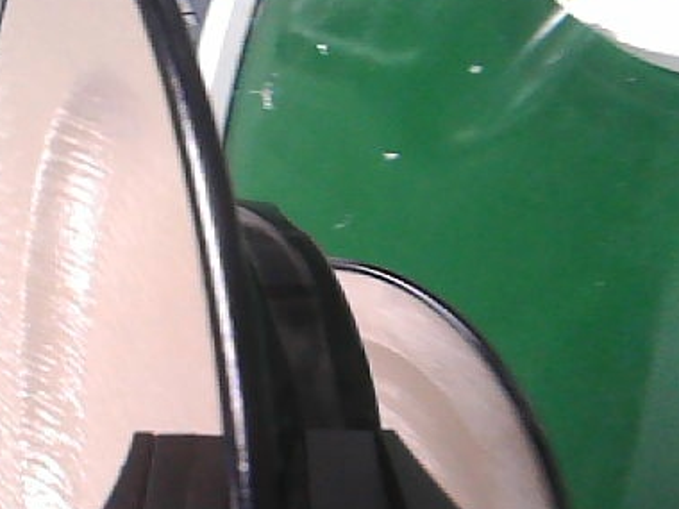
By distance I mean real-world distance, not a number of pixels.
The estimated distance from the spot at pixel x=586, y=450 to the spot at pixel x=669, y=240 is 11.9cm.
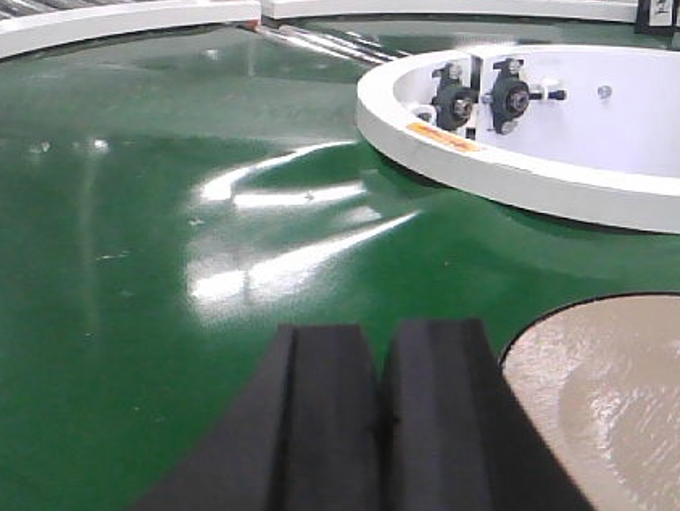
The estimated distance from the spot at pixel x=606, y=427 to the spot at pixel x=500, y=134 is 74.9cm.
